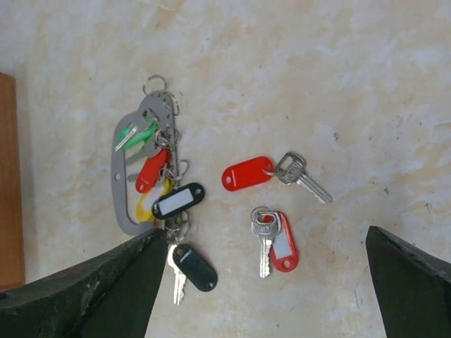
| the red-tagged key at pixel <245, 175> offset left or right of the fingertips (centimeters) | 2.1 left |
| the red-headed key at pixel <283, 254> lateral offset from jaws (centimeters) | 1.0 right |
| the red-headed key at pixel <283, 254> distance along gripper axis (centimeters) | 4.8 |
| the red-tagged key at pixel <245, 175> ahead of fingertips along the tool axis (centimeters) | 10.8 |
